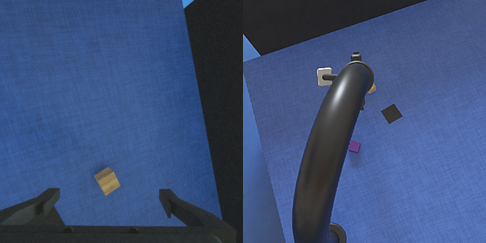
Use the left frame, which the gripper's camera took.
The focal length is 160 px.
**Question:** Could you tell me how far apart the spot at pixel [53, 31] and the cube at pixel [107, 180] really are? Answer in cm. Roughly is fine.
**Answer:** approximately 24 centimetres

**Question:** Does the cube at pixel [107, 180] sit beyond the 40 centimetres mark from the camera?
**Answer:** no

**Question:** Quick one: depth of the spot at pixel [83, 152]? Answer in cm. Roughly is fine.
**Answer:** approximately 26 centimetres

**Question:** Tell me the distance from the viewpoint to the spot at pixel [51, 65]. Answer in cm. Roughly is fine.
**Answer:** approximately 24 centimetres

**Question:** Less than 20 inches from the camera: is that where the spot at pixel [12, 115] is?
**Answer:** yes

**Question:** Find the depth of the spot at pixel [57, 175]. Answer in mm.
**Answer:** approximately 245 millimetres

